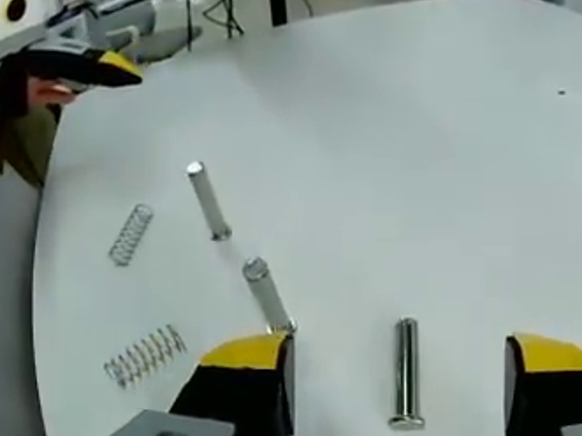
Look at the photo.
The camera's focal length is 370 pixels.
pixel 480,428/pixel 356,14 farther from lens: Pixel 356,14
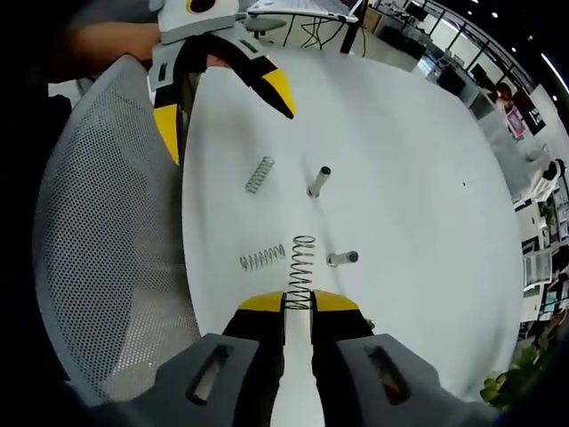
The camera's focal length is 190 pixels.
pixel 386,185/pixel 140,237 farther from lens: Pixel 386,185
